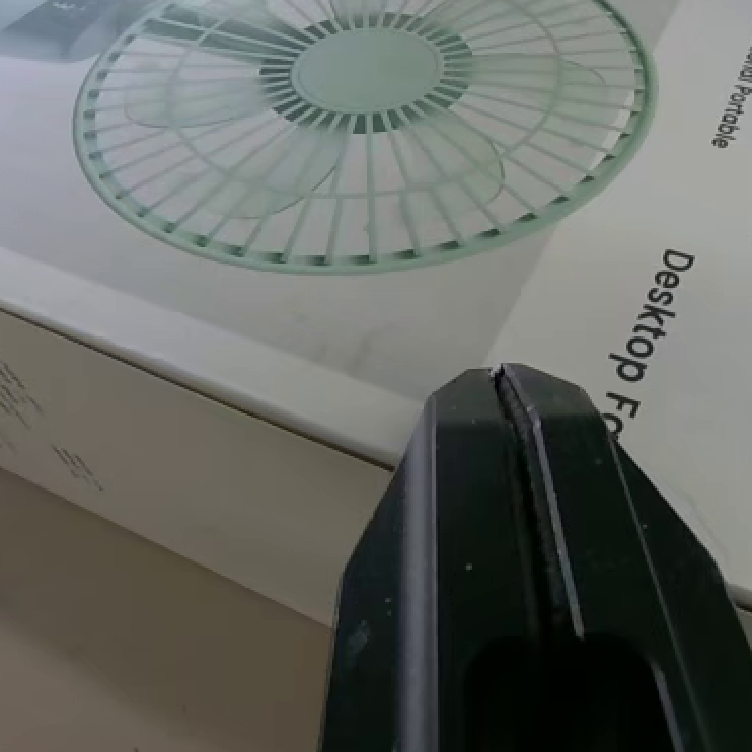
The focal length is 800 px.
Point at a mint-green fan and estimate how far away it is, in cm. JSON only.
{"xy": [363, 106], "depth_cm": 14.4}
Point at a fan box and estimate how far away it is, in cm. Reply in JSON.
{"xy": [197, 167], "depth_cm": 13.5}
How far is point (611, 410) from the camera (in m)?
0.103
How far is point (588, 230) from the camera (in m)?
0.124
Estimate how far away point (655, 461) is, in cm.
9.8
